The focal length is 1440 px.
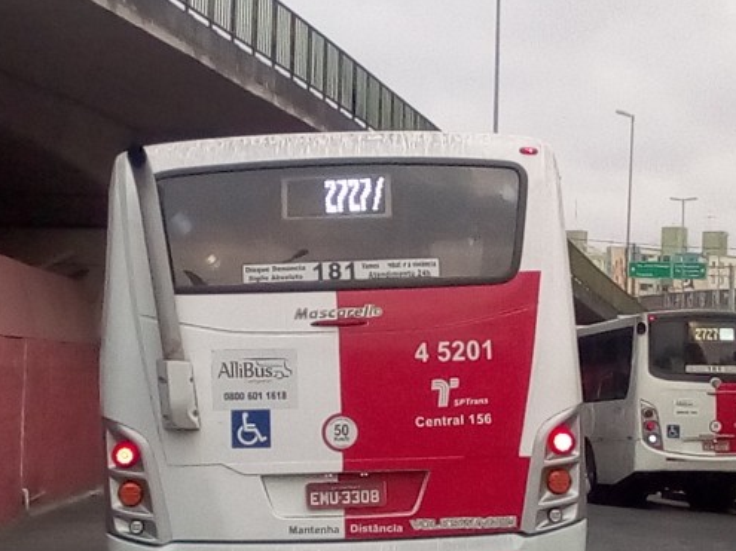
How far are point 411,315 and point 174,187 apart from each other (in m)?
1.41

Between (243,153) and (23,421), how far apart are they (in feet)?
30.4

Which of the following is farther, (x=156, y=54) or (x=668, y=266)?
(x=668, y=266)

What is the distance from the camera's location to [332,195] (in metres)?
7.43

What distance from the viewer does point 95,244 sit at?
24.6 m

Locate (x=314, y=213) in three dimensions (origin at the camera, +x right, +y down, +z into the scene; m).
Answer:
(-0.28, -0.32, 7.41)

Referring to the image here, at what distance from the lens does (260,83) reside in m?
20.1

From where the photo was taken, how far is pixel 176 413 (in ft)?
22.8

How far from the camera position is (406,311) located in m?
7.18

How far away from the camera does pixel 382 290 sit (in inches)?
284

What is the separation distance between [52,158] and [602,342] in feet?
30.6

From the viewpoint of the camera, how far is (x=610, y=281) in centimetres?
4376

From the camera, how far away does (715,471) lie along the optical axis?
2046cm

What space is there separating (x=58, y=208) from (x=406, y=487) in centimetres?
1755

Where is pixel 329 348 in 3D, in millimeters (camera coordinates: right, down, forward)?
(-192, 361, 7113)

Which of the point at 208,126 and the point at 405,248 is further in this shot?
the point at 208,126

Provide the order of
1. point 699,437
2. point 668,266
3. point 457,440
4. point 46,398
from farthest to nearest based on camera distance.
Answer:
point 668,266 → point 699,437 → point 46,398 → point 457,440

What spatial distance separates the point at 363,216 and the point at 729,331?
1461 centimetres

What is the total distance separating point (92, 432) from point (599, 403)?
8.10m

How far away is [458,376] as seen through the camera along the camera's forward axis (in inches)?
282

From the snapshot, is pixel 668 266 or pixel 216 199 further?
pixel 668 266

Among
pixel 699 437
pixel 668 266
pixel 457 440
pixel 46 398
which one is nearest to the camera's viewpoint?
pixel 457 440

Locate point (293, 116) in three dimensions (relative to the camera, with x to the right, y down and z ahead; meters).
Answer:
(-1.12, -2.40, 21.70)
